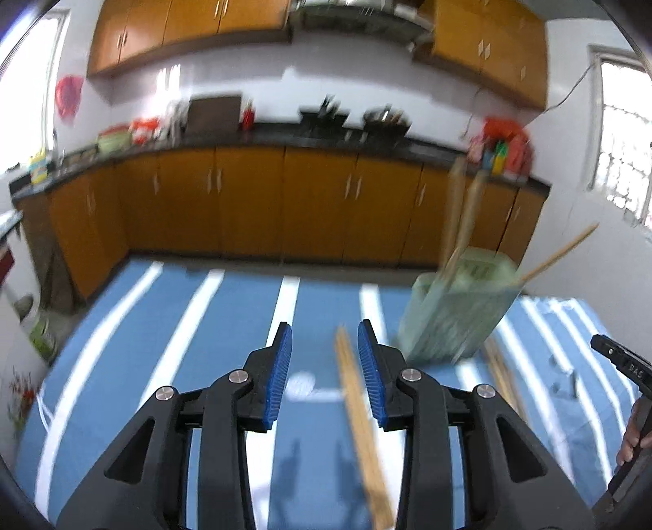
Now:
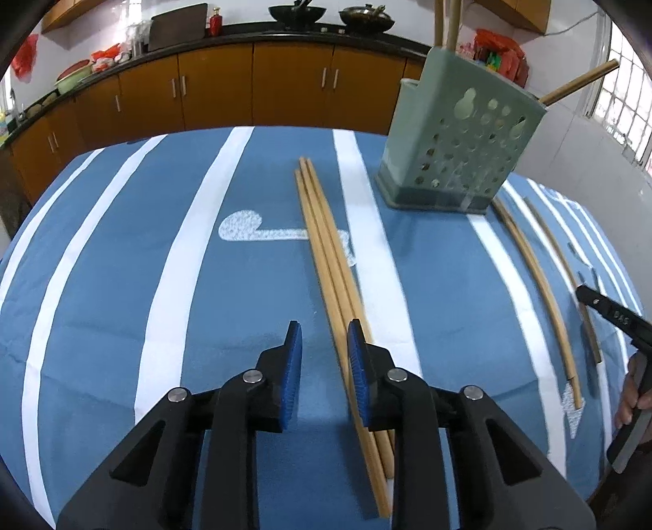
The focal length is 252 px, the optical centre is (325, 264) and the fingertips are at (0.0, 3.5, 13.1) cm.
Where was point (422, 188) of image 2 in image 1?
[424, 354]
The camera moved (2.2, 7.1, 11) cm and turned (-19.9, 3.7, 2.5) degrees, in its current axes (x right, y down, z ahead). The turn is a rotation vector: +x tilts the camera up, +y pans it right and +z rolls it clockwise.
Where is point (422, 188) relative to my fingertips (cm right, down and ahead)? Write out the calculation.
In image 1: (424, 354)
Lens distortion: too large to triangulate
Depth ≈ 20.1 cm
Right of the camera ≈ 8.5 cm
Down from the camera ≈ -6.6 cm
Offset = (right, down, depth) - fingertips = (8.5, -6.6, 20.1) - (0.0, 3.5, 13.1) = (8.5, -10.1, 7.0) cm
Would the fingertips close on that exact spot? no
